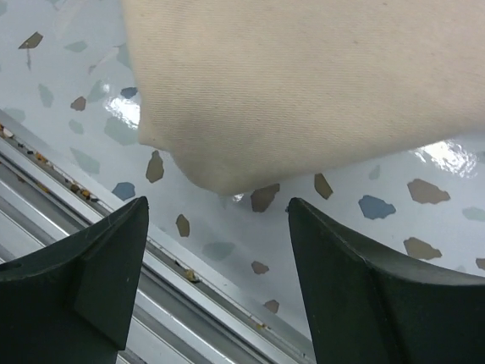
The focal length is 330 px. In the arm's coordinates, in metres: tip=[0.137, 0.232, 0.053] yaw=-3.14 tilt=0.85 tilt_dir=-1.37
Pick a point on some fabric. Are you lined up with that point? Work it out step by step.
Fabric: at (280, 68)
Going straight down, the gripper lands at: (235, 193)
Error right in the picture ≈ 0.029 m
Error up in the picture ≈ 0.052 m
Picture right, in the arm's axes = (cos(yaw), sin(yaw)) = (cos(-3.14), sin(-3.14)) = (-1.000, -0.002)
Picture up, in the arm's axes = (-sin(yaw), cos(yaw)) = (0.002, -1.000)
Move = error right × picture right + error up × picture up = 0.029 × (-1.000, -0.002) + 0.052 × (0.002, -1.000) = (-0.029, -0.052) m
Goal = tip + move = (0.137, 0.232) + (-0.029, -0.052) = (0.108, 0.180) m
Length of the move = √((-0.029)² + (-0.052)²) = 0.060 m
Lined up (within 0.02 m)? 0.060 ≥ 0.02, so no
